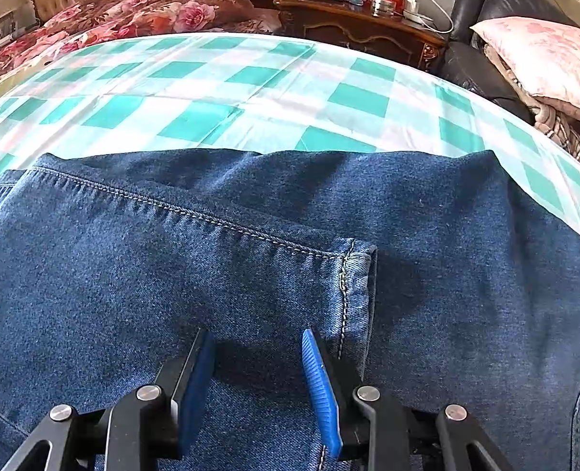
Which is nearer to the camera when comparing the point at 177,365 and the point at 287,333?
the point at 177,365

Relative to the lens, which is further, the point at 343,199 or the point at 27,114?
the point at 27,114

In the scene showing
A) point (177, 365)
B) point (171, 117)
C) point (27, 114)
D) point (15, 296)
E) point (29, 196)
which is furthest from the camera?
point (27, 114)

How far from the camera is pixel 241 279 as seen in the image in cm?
12.7

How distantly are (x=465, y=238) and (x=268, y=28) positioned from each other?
1.070 m

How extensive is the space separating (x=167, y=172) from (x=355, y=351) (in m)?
0.148

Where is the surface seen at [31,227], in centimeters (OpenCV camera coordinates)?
(-15.6, -1.0, 13.0)

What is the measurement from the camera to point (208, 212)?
14.2 centimetres

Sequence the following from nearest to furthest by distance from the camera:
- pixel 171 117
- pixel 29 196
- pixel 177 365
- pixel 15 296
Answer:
1. pixel 177 365
2. pixel 15 296
3. pixel 29 196
4. pixel 171 117

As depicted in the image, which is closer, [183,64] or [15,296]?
[15,296]

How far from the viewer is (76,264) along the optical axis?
121mm

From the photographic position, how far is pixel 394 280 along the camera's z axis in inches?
5.48

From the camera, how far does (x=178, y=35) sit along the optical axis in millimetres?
424

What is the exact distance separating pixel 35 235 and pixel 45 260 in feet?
0.077

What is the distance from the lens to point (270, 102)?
0.253 metres

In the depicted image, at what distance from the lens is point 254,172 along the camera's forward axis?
16.9cm

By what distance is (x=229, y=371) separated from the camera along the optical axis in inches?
4.19

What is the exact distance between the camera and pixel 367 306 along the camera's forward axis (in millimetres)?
124

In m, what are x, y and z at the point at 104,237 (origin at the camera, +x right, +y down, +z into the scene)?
(-0.095, -0.001, 0.131)

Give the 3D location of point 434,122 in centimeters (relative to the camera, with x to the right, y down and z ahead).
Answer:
(15.1, -11.9, 26.6)

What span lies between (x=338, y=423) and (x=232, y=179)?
0.137 meters

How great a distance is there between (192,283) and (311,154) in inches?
4.24

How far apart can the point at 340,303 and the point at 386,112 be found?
0.712 feet
